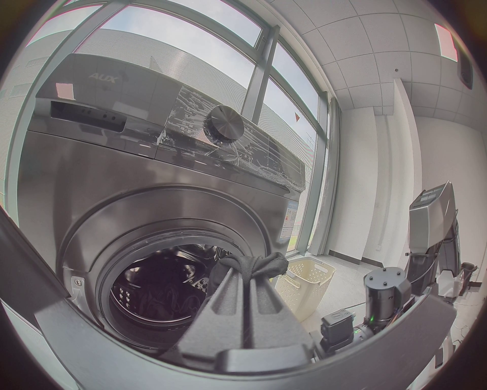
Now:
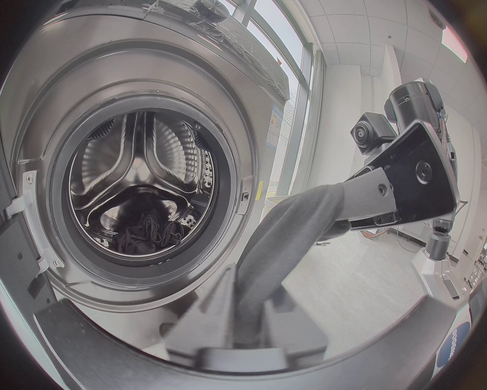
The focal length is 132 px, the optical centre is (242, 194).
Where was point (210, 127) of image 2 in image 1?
[227, 247]
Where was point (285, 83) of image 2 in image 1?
[301, 174]
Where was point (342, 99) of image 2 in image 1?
[359, 145]
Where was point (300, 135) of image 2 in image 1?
[320, 186]
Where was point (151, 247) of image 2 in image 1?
[170, 313]
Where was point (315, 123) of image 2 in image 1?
[334, 173]
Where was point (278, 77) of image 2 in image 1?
[293, 172]
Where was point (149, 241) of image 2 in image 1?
[168, 307]
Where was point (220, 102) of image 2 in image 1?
[236, 222]
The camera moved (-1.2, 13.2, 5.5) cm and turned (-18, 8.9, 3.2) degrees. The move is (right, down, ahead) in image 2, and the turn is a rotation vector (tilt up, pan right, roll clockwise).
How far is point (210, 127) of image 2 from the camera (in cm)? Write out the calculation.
In image 1: (227, 247)
Lens distortion: too large to triangulate
Depth by eye: about 19.5 cm
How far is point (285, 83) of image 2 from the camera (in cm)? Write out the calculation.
In image 1: (301, 174)
Lens distortion: too large to triangulate
Depth by eye: about 29.1 cm
